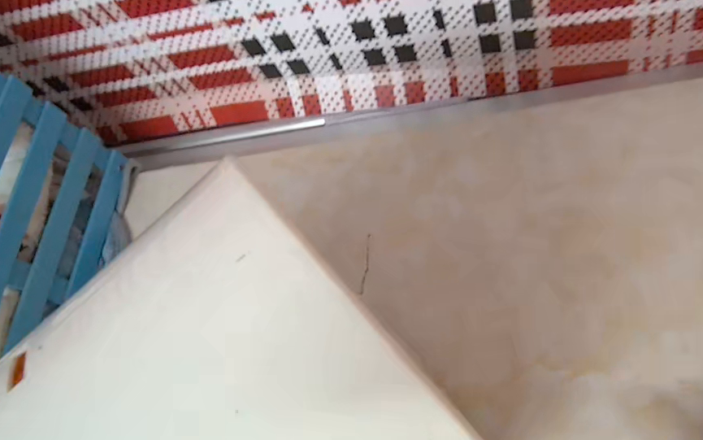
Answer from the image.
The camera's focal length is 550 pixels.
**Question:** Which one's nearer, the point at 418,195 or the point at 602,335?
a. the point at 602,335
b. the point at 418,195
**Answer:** a.

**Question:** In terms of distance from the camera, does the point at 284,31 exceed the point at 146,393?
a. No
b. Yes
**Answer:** b.

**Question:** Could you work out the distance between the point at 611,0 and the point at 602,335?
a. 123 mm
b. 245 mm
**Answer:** b.

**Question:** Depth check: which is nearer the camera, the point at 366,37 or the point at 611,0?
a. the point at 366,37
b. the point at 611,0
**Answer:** b.

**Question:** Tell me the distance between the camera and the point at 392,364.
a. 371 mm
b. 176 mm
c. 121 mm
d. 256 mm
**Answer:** b.

